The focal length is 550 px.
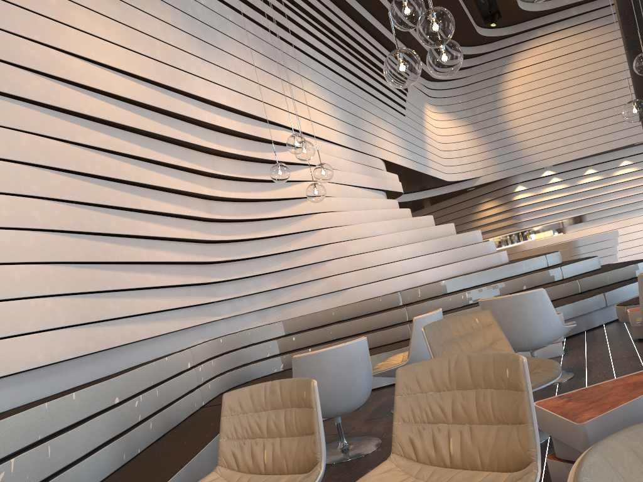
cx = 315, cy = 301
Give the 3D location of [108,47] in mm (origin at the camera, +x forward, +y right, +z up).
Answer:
(3648, -1363, 1671)

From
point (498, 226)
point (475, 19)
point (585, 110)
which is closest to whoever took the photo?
point (475, 19)

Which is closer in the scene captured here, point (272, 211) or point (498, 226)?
point (272, 211)

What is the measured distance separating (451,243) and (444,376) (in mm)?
5360

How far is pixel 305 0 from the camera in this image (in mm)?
7252

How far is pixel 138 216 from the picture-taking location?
3.94 meters

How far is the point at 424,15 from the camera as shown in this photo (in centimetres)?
243

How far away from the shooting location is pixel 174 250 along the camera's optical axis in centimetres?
446

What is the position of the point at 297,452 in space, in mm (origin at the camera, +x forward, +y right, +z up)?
(2447, -76, -672)

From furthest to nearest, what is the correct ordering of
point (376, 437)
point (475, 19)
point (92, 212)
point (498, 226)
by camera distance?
point (498, 226) > point (475, 19) > point (376, 437) > point (92, 212)

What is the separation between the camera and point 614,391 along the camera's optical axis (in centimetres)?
255

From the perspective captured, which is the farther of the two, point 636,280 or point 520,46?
point 520,46

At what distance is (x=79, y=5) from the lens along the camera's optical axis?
352 cm

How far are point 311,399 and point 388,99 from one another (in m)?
8.26

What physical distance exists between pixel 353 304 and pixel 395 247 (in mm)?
985

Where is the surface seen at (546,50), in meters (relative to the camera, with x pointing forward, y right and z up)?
(12.60, 5.27, 5.70)

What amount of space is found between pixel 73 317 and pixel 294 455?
1.56 metres

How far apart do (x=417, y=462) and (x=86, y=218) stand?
2.45m

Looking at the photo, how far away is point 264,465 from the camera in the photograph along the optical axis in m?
2.55

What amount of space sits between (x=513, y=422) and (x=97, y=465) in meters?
2.26

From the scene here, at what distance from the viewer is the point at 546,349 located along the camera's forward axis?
524cm

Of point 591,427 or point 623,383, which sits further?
point 623,383

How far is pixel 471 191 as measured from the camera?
14154 mm
